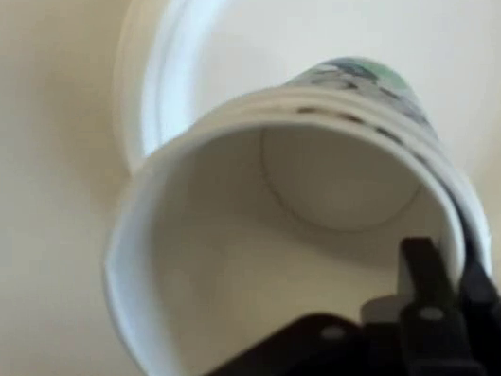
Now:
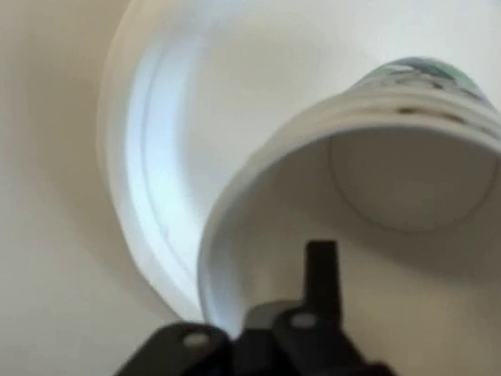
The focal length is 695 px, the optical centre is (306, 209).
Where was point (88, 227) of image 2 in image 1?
[106, 205]
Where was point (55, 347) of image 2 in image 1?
[79, 321]
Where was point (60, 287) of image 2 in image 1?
[81, 264]
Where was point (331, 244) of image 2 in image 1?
moved
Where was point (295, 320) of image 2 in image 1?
on the gripper
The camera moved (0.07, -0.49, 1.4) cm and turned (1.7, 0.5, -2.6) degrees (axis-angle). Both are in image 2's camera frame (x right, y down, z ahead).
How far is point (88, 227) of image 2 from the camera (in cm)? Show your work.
Same point in image 1: (106, 205)
Lens distortion: small
Corrected for the turn = (106, 205) rotated by (-1.7, -0.5, 2.6) degrees = (99, 216)
Disparity in x = 99 - 88 = 11 px
Pixels from centre = 99 - 306 = -207 px
Depth = (focal length * move right - pixels from centre * move ahead) / disparity = (695 * 0.07 - (-207) * 1.4) / 11 = (48.65 - (-289.8)) / 11 = 338.45 / 11 = 30.8 cm
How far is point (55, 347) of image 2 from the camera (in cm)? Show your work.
Same point in image 1: (79, 321)
Lens distortion: small
Corrected for the turn = (79, 321) rotated by (-1.7, -0.5, 2.6) degrees = (66, 332)
Disparity in y = 332 - 347 = -15 px
Pixels from centre = 332 - 209 = 123 px
Depth = (focal length * move down - pixels from centre * move ahead) / disparity = (695 * (-0.49) - 123 * 1.4) / (-15) = (-340.55 - 172.2) / (-15) = -512.75 / (-15) = 34.2 cm
